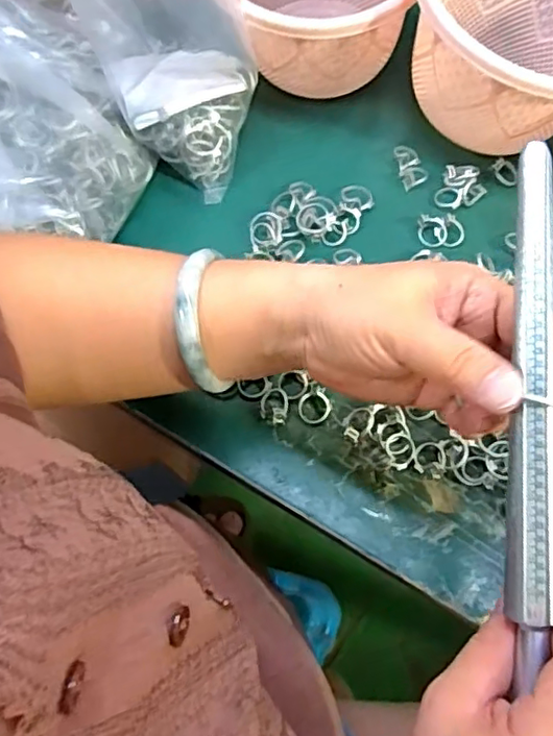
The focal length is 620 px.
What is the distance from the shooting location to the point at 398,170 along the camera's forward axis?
1.435ft

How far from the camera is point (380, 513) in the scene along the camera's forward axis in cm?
33.9

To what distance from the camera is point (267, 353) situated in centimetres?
28.6

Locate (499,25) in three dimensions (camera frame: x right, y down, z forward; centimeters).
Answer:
(17.1, -25.8, 45.2)

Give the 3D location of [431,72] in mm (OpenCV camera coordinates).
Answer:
(104, -192, 394)

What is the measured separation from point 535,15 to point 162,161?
29.1 centimetres

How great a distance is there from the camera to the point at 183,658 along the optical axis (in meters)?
0.208

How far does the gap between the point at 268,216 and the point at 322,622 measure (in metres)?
0.740

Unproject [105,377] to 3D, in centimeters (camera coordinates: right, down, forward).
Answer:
(-8.0, 0.5, 31.4)

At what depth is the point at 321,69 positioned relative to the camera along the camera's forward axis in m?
0.429

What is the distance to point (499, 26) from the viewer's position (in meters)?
0.453

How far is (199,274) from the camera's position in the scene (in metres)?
0.288

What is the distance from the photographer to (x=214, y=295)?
284mm

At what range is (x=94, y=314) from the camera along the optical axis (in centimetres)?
29.1

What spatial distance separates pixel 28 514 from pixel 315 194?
0.309m

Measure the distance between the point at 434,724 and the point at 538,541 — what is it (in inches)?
3.12
